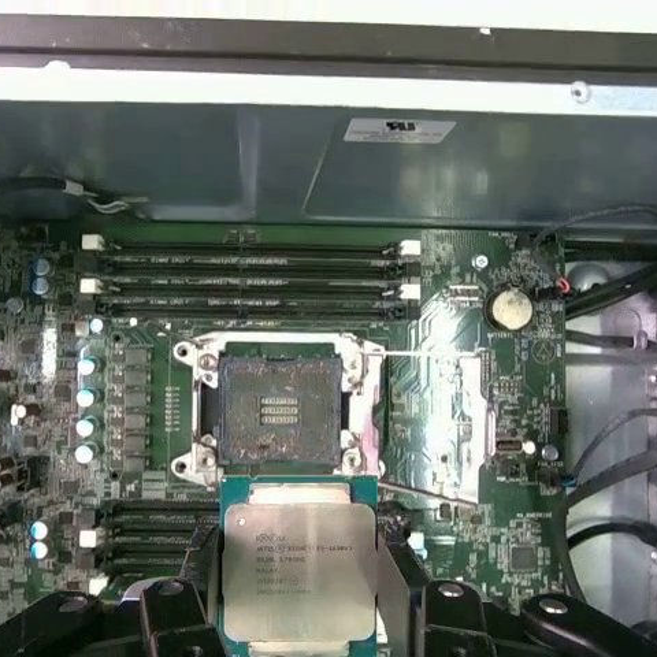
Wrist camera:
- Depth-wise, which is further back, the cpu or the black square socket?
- the black square socket
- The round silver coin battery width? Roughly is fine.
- 21 mm
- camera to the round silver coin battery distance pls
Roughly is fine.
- 265 mm
